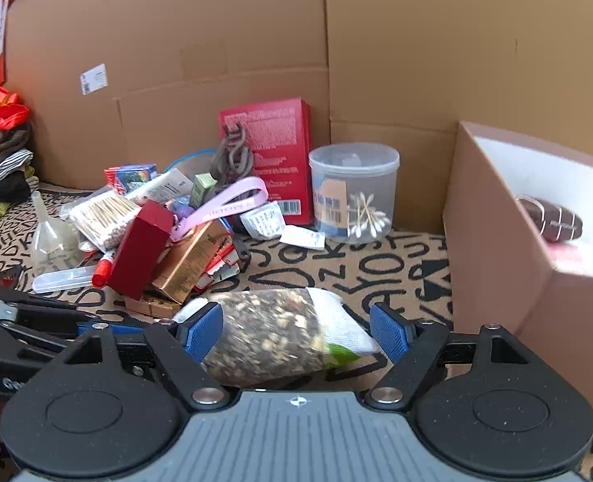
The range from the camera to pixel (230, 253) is 27 centimetres.
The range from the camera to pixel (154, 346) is 7 centimetres.
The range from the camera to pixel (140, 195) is 33 centimetres.
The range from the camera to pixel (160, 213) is 24 centimetres.
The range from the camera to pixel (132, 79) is 36 centimetres.
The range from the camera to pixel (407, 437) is 4 centimetres.
